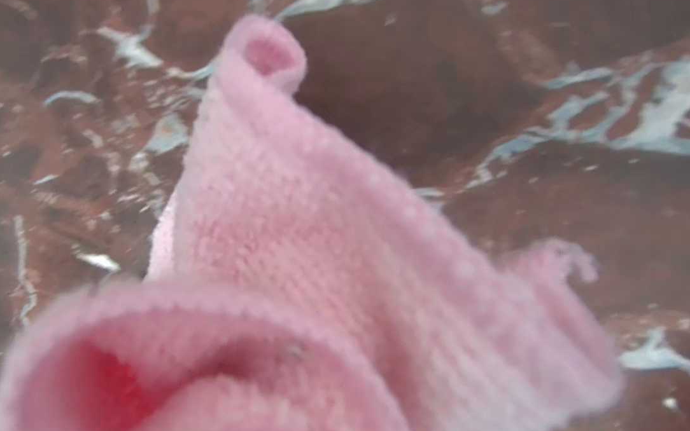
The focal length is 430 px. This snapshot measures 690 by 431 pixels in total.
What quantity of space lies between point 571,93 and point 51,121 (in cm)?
15.3

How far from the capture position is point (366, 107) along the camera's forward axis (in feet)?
0.421

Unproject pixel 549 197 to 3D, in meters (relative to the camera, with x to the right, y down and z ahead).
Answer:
(0.057, -0.005, 0.140)

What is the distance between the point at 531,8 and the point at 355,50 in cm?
4.5

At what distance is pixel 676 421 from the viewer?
16.4 centimetres

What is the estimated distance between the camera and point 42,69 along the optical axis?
0.117 m

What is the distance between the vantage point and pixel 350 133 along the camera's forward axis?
5.12 inches

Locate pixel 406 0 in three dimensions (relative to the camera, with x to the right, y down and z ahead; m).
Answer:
(0.015, -0.054, 0.121)

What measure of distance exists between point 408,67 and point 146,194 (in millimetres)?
88

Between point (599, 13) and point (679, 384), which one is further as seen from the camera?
point (679, 384)

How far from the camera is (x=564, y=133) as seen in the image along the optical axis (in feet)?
0.441

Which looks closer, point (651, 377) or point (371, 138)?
point (371, 138)

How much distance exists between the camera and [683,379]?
160mm

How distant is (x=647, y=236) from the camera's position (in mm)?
145

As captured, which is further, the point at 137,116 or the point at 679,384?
the point at 679,384

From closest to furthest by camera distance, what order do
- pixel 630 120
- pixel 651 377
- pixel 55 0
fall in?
pixel 55 0 → pixel 630 120 → pixel 651 377

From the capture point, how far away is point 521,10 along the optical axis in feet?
0.407

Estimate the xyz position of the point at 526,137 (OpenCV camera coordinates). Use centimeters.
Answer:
(4.9, -2.1, 13.4)

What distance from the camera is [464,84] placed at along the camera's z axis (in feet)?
0.421

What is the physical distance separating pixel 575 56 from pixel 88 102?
0.457 ft

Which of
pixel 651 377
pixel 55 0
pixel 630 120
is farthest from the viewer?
pixel 651 377

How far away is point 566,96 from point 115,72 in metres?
0.129

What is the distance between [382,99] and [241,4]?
0.047m
